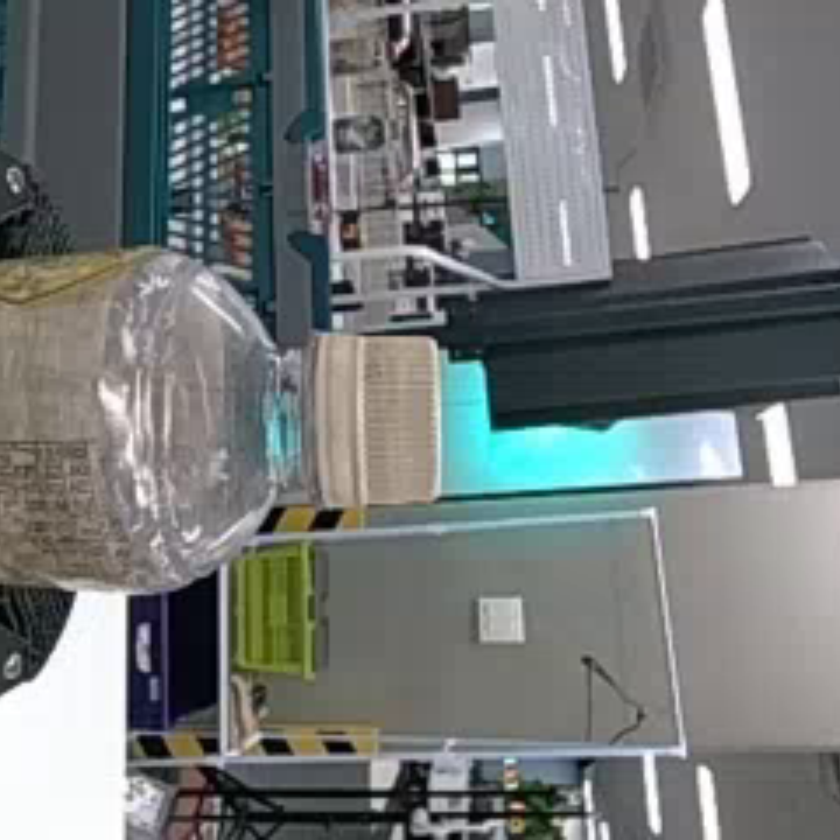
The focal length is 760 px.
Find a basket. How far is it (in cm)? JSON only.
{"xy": [274, 568], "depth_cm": 196.1}
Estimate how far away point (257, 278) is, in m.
0.567
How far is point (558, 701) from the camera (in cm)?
207.9
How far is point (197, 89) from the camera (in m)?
0.607
